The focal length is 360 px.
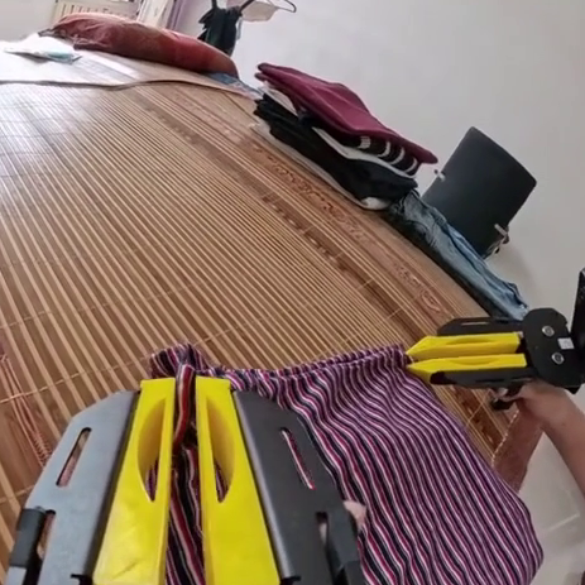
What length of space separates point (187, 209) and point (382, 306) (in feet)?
1.046

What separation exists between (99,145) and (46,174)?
153mm

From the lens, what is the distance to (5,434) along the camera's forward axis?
156 millimetres

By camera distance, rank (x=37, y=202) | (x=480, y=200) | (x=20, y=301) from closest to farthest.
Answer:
(x=20, y=301), (x=37, y=202), (x=480, y=200)

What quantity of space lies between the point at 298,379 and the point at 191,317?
11.6 centimetres

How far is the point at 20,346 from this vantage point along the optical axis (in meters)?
0.206

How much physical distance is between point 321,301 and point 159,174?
31.0 cm

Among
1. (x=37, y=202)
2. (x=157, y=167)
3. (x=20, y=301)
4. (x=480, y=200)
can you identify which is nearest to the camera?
(x=20, y=301)

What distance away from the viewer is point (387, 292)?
593 mm

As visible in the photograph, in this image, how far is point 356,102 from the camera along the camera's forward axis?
94.9 centimetres

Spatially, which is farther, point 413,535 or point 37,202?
point 37,202

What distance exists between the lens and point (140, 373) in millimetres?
254

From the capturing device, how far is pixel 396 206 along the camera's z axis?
0.961 metres

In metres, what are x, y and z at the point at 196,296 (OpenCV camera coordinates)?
(-0.097, 0.002, 0.356)

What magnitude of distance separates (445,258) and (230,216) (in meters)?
0.579

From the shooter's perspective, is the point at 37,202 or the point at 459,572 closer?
the point at 459,572

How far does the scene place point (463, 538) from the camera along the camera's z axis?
10.97 inches

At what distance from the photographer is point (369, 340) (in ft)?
1.541

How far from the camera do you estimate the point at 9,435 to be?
0.157 m

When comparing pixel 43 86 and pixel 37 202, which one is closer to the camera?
pixel 37 202

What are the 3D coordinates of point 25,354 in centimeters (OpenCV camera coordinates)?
(-19.0, 3.7, 20.5)

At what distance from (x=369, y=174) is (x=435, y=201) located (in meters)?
2.132

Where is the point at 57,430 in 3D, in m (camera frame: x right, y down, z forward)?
(-0.148, 0.084, 0.180)
